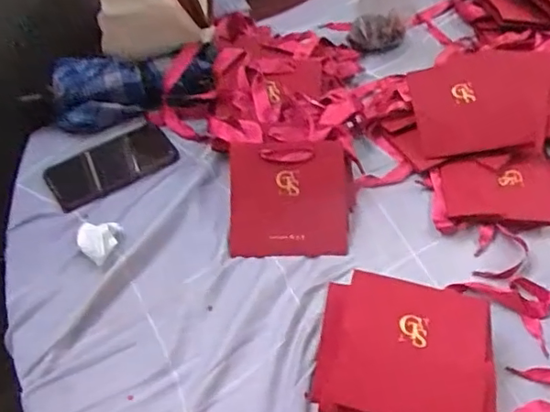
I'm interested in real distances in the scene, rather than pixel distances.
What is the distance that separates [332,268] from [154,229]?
220 mm

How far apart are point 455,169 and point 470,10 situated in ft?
1.18

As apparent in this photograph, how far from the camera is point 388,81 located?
84.9 cm

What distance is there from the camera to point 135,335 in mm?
607

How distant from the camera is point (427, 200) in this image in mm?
724

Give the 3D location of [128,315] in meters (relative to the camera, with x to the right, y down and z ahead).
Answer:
(-0.161, 0.121, 0.620)

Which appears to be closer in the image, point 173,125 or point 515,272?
point 515,272

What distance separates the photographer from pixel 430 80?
0.79m

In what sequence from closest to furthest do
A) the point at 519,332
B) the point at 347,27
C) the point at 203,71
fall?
1. the point at 519,332
2. the point at 203,71
3. the point at 347,27

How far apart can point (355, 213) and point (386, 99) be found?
20.7cm

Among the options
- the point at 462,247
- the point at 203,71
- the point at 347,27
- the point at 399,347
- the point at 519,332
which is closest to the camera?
the point at 399,347

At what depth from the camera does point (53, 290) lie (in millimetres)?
643

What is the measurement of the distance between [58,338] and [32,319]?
4.4cm

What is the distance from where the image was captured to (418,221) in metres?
0.71

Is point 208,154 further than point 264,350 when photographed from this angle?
Yes

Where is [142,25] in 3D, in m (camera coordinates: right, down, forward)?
(-0.180, -0.245, 0.763)

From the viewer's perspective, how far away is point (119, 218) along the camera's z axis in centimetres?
69.5

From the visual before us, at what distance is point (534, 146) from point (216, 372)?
50.9 cm

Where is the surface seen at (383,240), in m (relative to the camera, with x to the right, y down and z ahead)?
(0.135, 0.043, 0.697)

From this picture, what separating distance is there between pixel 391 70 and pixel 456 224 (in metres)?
0.30

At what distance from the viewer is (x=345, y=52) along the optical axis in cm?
86.3

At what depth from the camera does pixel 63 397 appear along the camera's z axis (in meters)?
0.57

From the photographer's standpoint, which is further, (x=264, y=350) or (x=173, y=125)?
(x=173, y=125)
